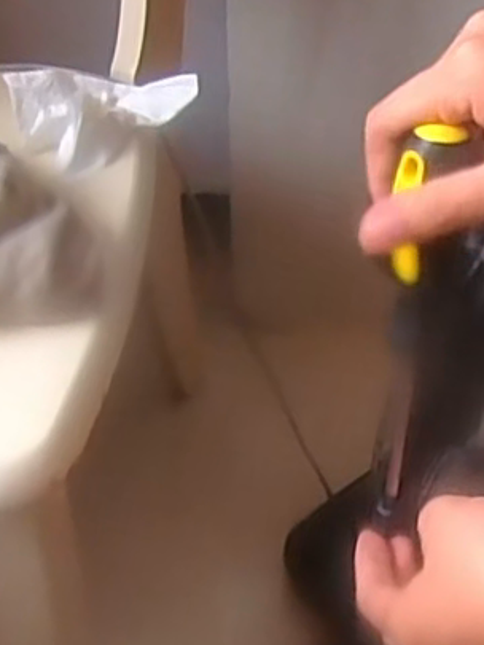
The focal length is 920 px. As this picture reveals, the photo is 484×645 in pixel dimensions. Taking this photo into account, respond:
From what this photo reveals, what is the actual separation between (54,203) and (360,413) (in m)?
0.51

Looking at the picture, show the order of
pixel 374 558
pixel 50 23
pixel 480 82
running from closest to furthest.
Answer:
pixel 480 82 → pixel 374 558 → pixel 50 23

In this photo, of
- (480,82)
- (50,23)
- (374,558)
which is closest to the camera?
(480,82)

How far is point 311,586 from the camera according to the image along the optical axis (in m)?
0.82

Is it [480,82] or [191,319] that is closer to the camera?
[480,82]

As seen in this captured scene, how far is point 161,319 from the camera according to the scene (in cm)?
99.4

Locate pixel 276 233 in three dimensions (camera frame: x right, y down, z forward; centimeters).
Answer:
(4.0, -10.5, 108.1)

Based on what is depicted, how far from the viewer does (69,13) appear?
0.98 meters

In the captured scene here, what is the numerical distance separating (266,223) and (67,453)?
0.66m

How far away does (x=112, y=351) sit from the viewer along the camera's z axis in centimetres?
49.5

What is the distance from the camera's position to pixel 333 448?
930mm

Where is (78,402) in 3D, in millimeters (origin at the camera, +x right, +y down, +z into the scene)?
(-83, 40, 466)

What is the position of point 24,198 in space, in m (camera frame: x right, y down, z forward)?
(-0.116, -0.067, 0.485)

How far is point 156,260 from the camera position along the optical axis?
0.97 metres

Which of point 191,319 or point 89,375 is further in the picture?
point 191,319

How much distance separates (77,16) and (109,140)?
0.44 m

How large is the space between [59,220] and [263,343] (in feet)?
1.59

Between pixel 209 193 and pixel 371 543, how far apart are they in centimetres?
71.8

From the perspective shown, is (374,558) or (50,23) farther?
(50,23)

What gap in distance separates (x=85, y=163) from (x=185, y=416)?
47.7 cm

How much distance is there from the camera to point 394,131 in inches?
13.92

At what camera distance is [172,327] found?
3.293ft

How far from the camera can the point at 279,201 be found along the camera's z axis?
1.06m
